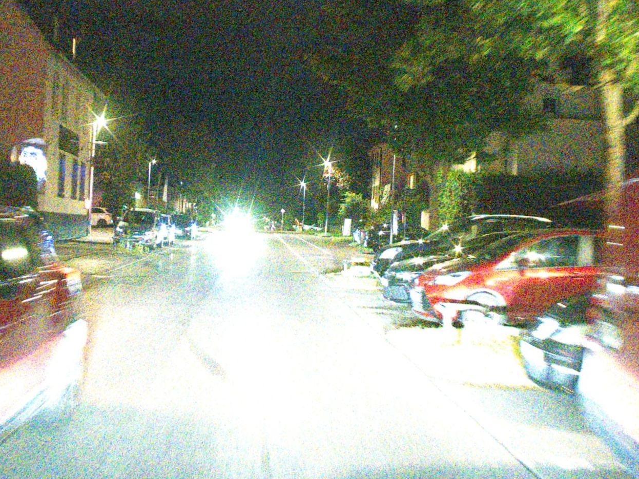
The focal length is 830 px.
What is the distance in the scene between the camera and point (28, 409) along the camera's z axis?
15.8 feet

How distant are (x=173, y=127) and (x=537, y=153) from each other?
102ft

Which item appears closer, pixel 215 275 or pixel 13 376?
pixel 13 376

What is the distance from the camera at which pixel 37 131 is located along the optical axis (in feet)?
108

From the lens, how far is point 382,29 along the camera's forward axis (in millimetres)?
20457

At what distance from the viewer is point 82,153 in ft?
131

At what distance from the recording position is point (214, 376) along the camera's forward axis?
8.16 meters

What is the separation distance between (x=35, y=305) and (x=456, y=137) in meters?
16.0

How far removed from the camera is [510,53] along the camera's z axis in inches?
428

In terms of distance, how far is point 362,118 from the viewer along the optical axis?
21.3 m

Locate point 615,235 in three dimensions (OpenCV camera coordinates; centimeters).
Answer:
(180, -3, 512)

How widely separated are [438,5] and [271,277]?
12701 mm

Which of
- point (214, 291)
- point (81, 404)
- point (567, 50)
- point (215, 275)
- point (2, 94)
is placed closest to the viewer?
point (81, 404)

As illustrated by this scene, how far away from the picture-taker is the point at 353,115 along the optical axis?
21.1 meters

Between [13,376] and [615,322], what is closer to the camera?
[13,376]

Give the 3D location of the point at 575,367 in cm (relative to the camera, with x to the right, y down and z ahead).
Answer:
(202, 96, 664)

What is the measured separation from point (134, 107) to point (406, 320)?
20623mm

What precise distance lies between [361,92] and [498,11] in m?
11.5

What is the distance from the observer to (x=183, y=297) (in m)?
15.7

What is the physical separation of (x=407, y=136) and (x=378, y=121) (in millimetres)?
1292

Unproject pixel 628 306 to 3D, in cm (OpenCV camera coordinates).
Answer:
(171, 35, 466)

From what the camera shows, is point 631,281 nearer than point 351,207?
Yes

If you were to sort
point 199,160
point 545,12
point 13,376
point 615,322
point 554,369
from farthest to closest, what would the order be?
point 199,160 → point 545,12 → point 554,369 → point 615,322 → point 13,376
